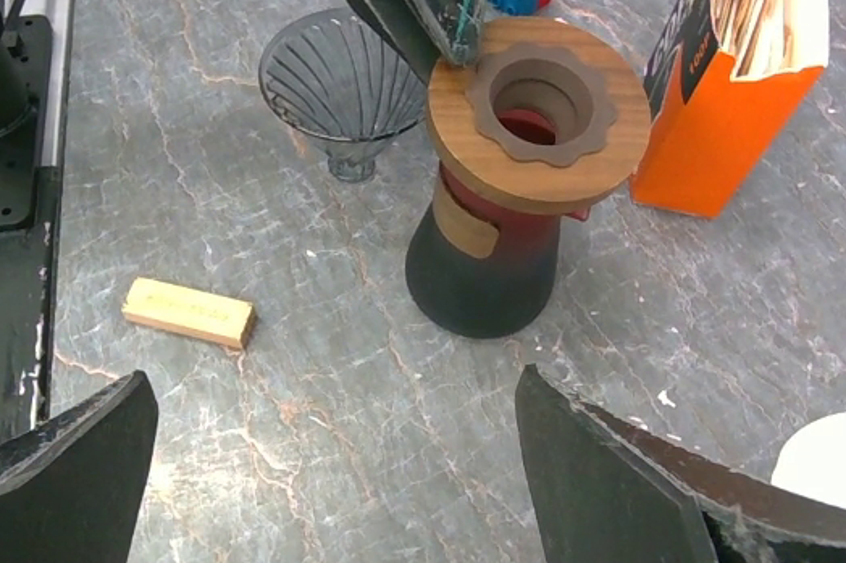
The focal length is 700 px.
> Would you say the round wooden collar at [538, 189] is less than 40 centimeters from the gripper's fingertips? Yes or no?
Yes.
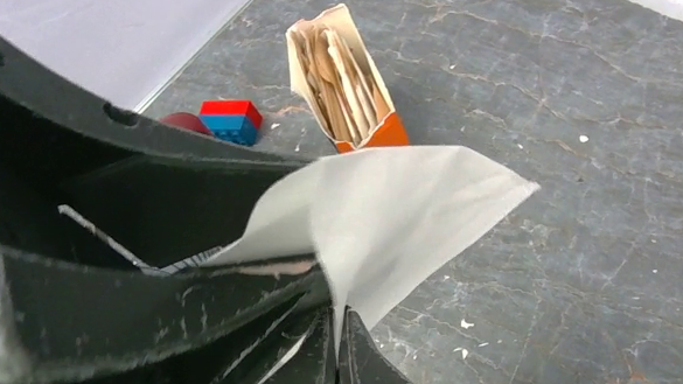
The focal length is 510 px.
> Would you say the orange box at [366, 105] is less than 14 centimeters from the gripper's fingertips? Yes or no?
No.
